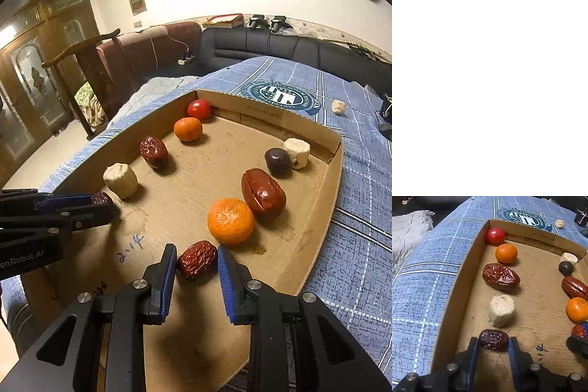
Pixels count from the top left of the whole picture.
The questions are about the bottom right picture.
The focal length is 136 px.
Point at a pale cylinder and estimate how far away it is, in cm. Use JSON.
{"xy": [501, 310], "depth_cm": 11.5}
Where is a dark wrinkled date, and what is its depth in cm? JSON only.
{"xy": [494, 340], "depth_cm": 11.7}
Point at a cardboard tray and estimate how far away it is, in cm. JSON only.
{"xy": [459, 277], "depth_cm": 12.7}
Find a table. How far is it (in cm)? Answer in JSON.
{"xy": [411, 290], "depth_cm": 14.0}
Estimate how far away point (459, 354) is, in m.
0.095
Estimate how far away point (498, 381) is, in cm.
11.1
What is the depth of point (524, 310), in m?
0.153
